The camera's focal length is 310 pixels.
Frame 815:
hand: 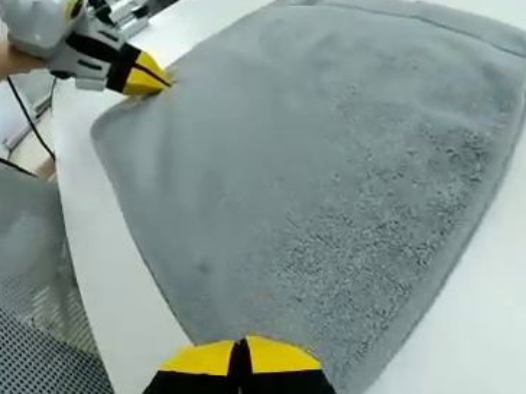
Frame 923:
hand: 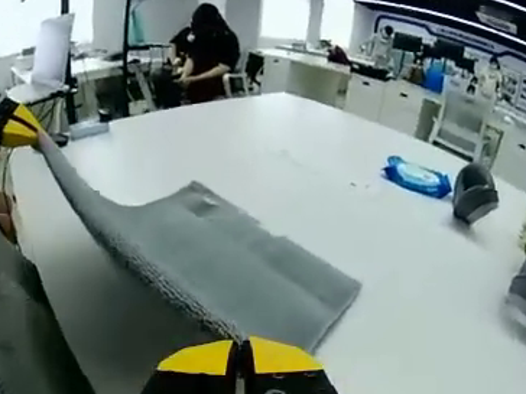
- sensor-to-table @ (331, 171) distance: 690 mm
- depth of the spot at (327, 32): 6089 mm
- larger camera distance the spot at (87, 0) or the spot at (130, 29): the spot at (87, 0)
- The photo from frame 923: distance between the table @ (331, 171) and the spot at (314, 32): 6414 mm
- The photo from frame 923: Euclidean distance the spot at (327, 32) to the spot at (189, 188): 6868 mm
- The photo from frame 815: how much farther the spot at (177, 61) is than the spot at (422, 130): 199 mm
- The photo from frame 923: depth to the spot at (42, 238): 376 mm
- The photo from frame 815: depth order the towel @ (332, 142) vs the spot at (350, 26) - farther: the spot at (350, 26)
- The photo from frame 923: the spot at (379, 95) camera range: 2646 mm
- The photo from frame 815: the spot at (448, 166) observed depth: 140 mm
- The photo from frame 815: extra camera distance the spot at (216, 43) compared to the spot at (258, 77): 94 mm
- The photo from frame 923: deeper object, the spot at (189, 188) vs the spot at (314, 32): the spot at (314, 32)
